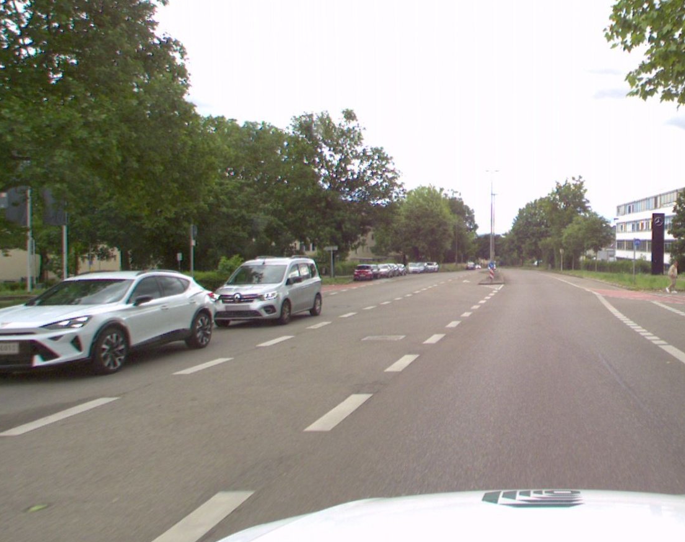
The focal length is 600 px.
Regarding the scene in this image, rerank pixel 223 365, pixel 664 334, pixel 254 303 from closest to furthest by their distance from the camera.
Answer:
pixel 223 365, pixel 664 334, pixel 254 303

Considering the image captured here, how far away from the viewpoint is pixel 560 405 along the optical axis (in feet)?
19.4

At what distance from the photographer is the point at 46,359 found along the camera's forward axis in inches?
385

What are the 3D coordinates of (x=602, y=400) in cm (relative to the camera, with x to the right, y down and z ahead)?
(274, 139, 598)

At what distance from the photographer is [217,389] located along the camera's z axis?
8.25m

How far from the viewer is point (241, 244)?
52.0 metres

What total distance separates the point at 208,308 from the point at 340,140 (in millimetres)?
49933

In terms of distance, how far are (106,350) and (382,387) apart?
15.2ft

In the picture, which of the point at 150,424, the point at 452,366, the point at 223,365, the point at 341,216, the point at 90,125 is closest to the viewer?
the point at 150,424

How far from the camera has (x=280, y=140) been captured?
209 ft

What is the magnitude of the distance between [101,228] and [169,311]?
33.4m

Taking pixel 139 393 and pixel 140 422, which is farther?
pixel 139 393

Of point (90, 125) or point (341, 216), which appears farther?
point (341, 216)

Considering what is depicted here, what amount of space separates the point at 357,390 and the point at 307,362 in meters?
2.58

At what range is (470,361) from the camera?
8.98 metres

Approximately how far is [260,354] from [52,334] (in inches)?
117

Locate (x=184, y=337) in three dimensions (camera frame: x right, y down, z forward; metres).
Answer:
(-2.72, 1.22, 12.65)

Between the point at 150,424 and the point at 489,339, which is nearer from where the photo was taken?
the point at 150,424

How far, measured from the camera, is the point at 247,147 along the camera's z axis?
64.3 meters

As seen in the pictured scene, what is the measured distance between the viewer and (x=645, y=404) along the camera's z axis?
19.0ft

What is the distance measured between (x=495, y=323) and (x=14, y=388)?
31.0ft

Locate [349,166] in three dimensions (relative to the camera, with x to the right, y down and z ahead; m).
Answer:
(1.14, -10.20, 62.02)

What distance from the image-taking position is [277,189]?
63389 millimetres
